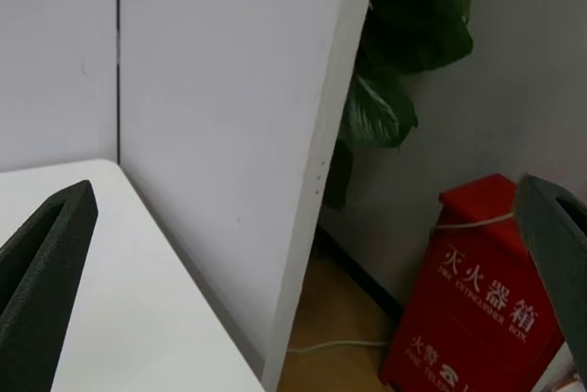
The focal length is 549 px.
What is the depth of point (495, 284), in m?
1.083
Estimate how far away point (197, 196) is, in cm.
64.3
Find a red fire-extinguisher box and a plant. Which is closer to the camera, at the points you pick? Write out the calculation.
Red fire-extinguisher box: at (477, 331), depth ≈ 114.7 cm
Plant: at (410, 37), depth ≈ 83.7 cm
Comparison: 83.7 < 114.7
Closer to the camera: plant
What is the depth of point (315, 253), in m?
1.848
